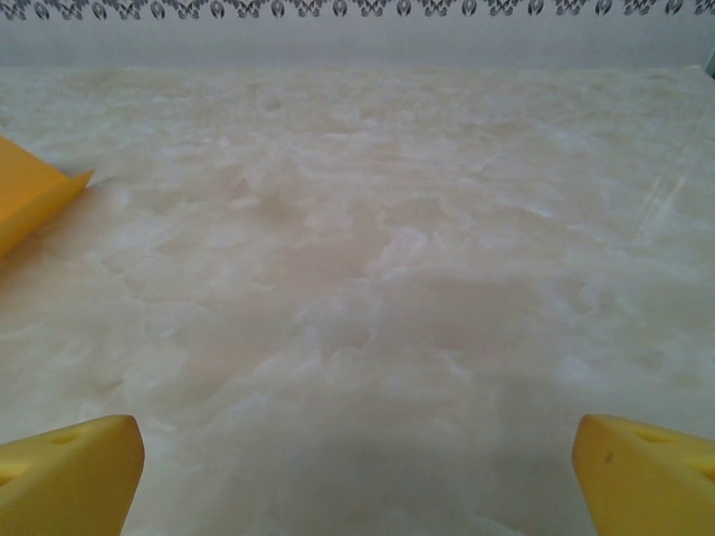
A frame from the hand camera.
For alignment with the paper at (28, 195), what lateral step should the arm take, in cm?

18.2 to the left

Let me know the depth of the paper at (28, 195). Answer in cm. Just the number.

24.0

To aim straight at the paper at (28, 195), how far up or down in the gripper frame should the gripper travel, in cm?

0.6 up

